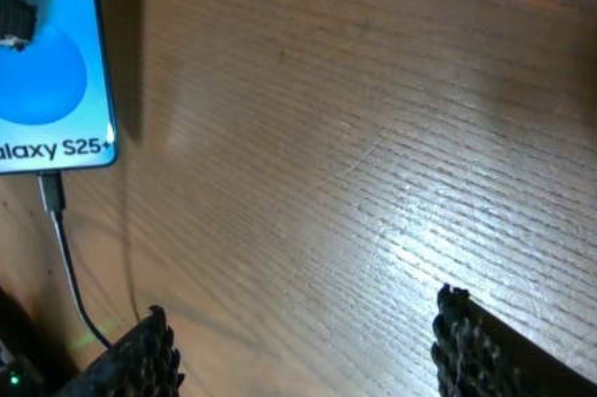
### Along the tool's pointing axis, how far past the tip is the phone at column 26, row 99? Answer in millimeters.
139

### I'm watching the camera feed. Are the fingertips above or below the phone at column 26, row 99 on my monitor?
below

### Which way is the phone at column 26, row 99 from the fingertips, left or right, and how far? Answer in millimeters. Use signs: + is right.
-128

